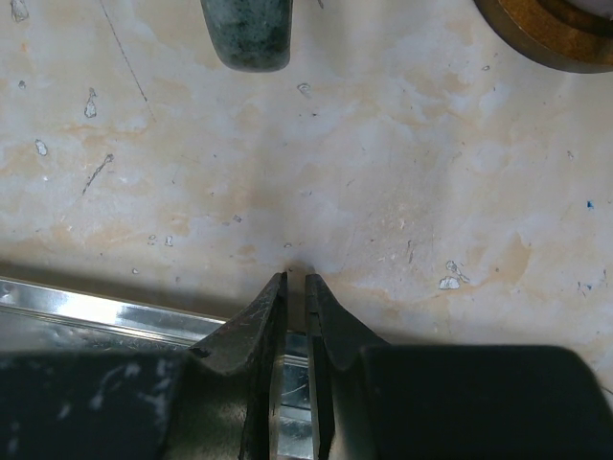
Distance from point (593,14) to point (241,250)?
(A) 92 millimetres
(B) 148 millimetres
(B)
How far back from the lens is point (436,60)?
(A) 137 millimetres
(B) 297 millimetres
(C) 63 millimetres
(A)
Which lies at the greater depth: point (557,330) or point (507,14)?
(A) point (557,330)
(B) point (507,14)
(A)
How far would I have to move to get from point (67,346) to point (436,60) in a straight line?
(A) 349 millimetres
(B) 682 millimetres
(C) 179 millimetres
(C)
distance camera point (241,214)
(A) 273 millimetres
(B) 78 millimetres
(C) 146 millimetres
(C)
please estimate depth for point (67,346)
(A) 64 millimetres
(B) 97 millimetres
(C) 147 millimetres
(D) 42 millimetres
(C)
